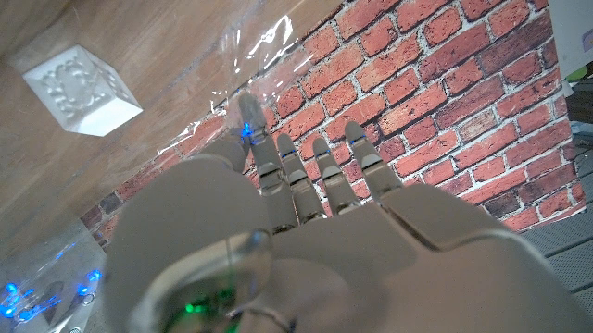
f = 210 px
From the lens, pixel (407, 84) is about 0.58 m away.
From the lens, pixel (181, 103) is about 0.45 m away.
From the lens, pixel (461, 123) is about 0.59 m away.
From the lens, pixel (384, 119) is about 0.60 m away.
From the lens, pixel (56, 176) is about 0.38 m away.
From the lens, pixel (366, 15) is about 0.54 m away.
